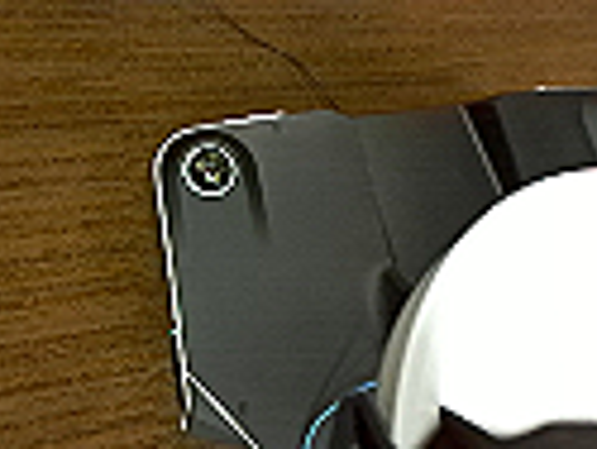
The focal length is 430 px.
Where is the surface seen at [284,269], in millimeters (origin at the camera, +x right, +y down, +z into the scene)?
(-14, 46, 440)

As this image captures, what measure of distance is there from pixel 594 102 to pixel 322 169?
0.39m

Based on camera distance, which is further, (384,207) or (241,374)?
(384,207)

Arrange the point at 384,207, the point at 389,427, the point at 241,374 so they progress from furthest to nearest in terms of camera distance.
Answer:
1. the point at 384,207
2. the point at 241,374
3. the point at 389,427

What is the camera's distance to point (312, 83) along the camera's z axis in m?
0.61

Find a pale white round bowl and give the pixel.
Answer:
[565,312]

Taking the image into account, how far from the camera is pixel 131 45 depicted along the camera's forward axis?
0.61 meters

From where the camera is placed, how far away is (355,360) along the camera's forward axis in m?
0.42

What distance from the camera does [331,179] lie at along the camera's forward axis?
1.565ft

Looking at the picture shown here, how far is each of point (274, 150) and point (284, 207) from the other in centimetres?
6.7

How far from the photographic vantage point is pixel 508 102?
0.55 metres

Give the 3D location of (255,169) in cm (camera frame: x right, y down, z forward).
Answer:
(-4.6, -5.9, 46.4)

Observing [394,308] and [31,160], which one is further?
[31,160]

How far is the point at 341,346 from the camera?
42.6cm

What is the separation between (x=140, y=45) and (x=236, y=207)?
320mm

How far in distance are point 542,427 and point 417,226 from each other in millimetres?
421

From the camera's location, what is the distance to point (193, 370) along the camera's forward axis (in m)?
0.40

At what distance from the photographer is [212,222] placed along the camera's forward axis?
1.450ft
